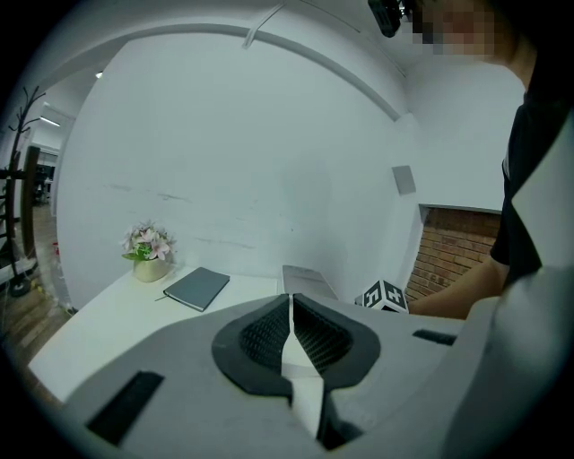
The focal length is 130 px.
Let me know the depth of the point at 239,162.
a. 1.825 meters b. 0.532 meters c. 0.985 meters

b. 0.532 meters

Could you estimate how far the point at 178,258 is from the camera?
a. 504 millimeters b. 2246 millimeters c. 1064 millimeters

a. 504 millimeters

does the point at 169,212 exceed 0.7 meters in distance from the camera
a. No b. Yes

a. No

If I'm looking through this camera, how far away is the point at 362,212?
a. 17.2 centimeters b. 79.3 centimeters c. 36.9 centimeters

b. 79.3 centimeters

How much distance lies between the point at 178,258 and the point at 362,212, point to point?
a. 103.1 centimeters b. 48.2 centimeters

a. 103.1 centimeters

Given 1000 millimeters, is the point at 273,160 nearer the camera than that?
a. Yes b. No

a. Yes

